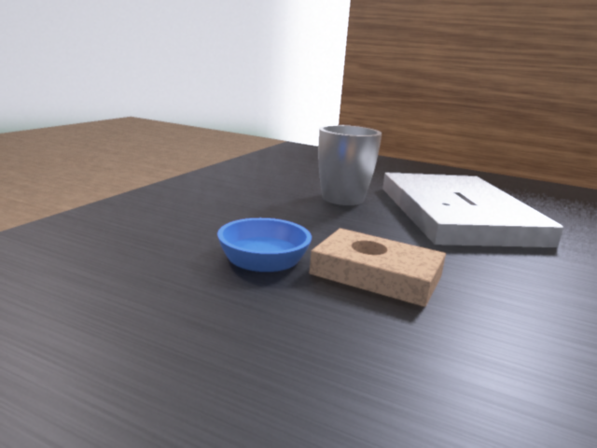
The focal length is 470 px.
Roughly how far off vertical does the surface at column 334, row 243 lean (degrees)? 90°.
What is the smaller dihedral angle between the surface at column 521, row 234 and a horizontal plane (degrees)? 90°.
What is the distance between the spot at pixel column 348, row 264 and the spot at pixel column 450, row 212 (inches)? 4.4 inches.
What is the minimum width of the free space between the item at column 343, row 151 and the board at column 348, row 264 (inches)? 3.2 inches.
